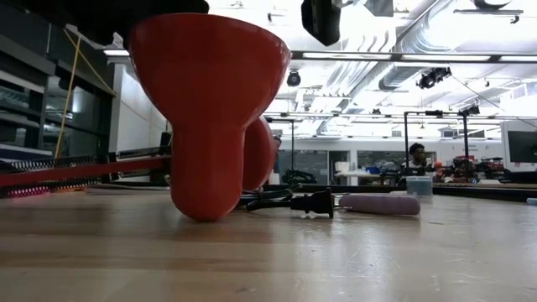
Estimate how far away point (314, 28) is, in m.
0.309
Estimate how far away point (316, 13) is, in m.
0.293
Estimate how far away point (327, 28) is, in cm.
28.0
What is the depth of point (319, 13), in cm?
29.5
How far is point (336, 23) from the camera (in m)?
0.279
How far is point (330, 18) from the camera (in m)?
0.273
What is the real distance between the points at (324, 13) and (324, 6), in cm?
0.7
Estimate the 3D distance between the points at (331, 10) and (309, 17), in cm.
6.3
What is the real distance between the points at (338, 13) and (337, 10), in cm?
0.4
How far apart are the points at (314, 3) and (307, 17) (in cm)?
3.6
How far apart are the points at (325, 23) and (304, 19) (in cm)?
5.9
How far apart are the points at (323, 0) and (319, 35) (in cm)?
3.4
